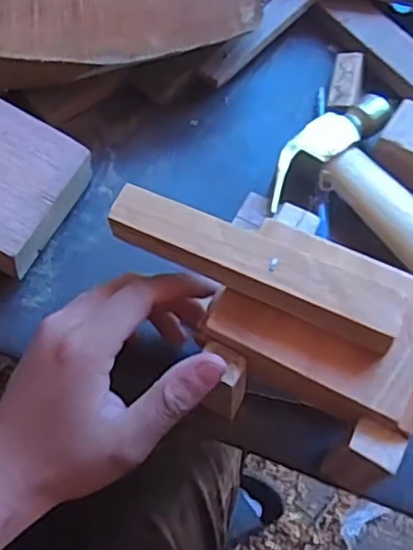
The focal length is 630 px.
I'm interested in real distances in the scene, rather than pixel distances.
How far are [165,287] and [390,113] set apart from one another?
20.4 centimetres

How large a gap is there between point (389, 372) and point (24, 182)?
235mm

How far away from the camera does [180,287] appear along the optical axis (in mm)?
336

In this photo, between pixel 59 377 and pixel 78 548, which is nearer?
pixel 59 377

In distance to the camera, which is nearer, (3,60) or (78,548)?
(3,60)

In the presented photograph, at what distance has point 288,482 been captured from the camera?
3.394 feet

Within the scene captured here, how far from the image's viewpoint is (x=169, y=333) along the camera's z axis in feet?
1.22

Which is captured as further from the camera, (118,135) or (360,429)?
(118,135)

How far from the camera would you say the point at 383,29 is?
0.46m

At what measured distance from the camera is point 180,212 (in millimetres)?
312

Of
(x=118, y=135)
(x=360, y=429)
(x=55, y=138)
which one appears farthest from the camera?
(x=118, y=135)

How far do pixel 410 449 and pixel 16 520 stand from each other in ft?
0.70

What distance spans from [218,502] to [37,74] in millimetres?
380

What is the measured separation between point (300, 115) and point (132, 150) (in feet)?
0.41

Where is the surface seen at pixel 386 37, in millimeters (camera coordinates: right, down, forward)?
(131, -173, 459)

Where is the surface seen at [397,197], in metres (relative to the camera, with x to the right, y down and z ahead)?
(0.118, -0.048, 0.397)

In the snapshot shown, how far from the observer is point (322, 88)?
18.19 inches

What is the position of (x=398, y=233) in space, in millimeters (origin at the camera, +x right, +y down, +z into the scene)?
(116, -25, 388)

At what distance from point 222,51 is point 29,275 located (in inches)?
8.37

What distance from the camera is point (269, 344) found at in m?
0.31

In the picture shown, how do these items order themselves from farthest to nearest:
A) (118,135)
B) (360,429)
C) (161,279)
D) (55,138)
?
(118,135) > (55,138) > (161,279) > (360,429)

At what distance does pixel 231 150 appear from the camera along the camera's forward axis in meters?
0.44

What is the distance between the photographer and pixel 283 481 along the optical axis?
1.03 metres
